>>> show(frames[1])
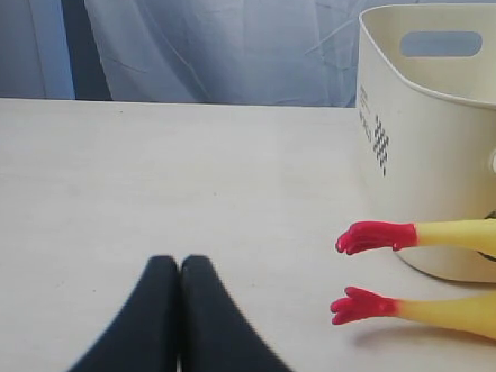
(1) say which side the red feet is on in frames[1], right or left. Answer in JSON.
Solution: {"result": "right"}
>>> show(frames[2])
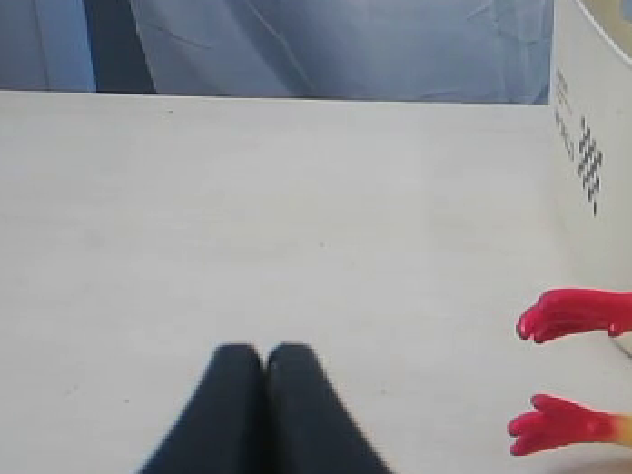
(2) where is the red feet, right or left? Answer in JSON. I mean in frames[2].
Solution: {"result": "right"}
